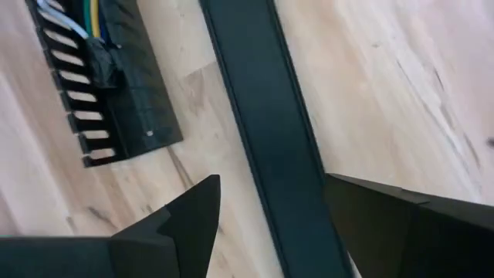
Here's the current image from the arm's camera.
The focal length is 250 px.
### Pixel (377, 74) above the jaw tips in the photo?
Yes

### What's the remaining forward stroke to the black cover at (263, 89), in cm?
About 9.2 cm

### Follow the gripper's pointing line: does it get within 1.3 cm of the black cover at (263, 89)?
No

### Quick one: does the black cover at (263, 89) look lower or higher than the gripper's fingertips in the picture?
Higher

